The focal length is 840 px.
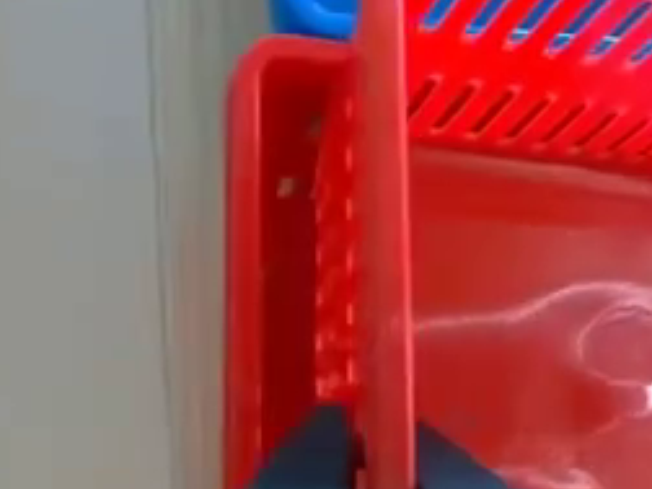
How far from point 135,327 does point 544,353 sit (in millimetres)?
205

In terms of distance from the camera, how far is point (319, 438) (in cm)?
9.2

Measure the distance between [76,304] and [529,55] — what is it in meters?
0.23

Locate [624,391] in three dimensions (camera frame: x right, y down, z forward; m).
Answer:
(0.063, 0.031, 0.177)

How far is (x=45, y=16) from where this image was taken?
1.197ft

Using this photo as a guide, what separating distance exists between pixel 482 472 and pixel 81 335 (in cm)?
27.2

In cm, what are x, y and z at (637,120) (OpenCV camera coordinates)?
(6.3, -2.5, 17.3)

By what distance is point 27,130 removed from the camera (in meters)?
0.35

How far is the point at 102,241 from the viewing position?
0.34 meters

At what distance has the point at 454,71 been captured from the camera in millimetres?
156

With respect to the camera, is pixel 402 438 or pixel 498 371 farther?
pixel 498 371

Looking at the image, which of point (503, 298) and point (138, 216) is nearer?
point (503, 298)

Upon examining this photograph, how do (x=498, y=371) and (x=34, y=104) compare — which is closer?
(x=498, y=371)

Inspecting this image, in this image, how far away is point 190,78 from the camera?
376 millimetres

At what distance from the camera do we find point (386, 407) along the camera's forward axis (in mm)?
88

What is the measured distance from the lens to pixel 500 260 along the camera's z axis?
0.572ft

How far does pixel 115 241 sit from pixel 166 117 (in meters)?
0.06

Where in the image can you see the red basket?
(272, 236)
